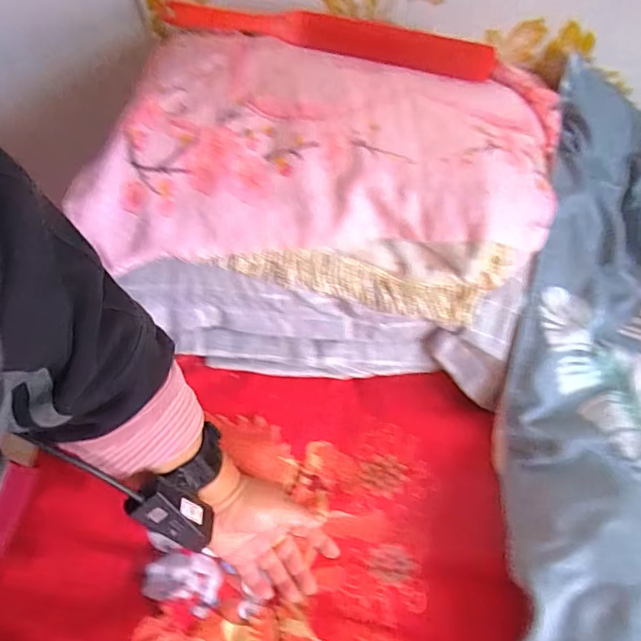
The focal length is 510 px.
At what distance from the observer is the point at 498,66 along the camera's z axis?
531 millimetres

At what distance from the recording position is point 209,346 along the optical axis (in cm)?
59.2

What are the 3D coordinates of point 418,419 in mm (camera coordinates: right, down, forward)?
(109, 110, 563)

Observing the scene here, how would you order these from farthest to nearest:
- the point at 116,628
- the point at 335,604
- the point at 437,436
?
the point at 437,436, the point at 335,604, the point at 116,628

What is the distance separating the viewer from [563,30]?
22.38 inches

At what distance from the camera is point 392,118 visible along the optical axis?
0.468 m

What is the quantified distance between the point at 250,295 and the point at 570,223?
1.189ft

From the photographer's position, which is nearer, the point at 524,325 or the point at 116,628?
the point at 116,628

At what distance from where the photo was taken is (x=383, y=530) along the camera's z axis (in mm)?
512

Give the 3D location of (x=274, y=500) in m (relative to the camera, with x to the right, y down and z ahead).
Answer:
(-0.041, 0.164, 0.461)

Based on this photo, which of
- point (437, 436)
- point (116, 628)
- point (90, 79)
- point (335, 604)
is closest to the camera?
point (116, 628)

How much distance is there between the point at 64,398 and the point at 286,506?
234 mm

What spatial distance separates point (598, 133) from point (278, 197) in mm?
394

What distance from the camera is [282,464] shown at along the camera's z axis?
52.5 centimetres

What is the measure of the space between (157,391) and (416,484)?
0.291 metres

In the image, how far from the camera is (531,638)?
0.422 m

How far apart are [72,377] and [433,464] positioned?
372 millimetres

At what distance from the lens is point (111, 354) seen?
326 mm

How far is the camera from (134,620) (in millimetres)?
442

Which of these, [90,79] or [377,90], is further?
[90,79]

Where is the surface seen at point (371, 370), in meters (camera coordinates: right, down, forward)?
(0.059, 0.059, 0.592)

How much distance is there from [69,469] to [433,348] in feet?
1.351

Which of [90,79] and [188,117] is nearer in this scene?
[188,117]
